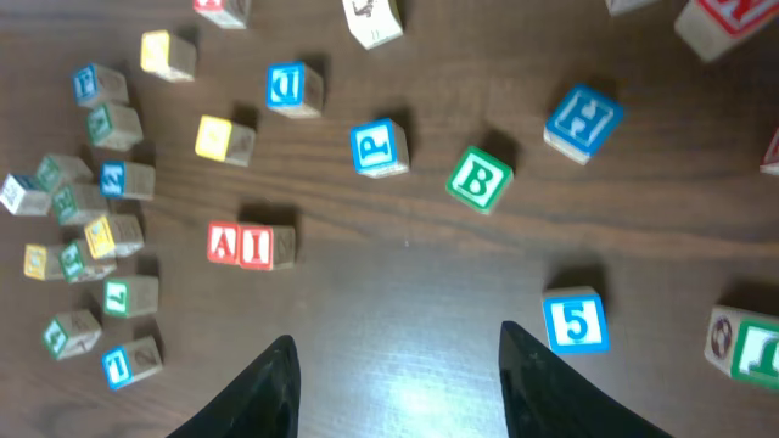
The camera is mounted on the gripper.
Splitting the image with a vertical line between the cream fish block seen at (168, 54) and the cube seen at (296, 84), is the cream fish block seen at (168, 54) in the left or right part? Left
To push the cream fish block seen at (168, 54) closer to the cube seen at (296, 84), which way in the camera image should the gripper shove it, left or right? Right
